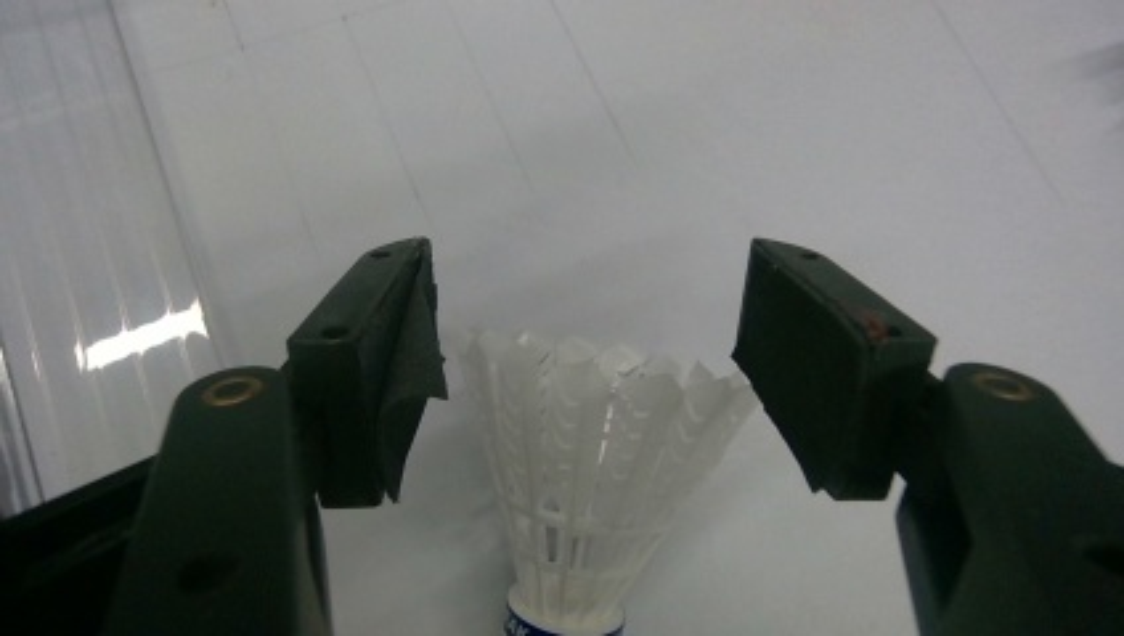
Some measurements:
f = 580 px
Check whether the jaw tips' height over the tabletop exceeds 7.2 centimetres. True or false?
False
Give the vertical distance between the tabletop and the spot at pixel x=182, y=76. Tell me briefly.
The spot at pixel x=182, y=76 is 0.0 centimetres above the tabletop.
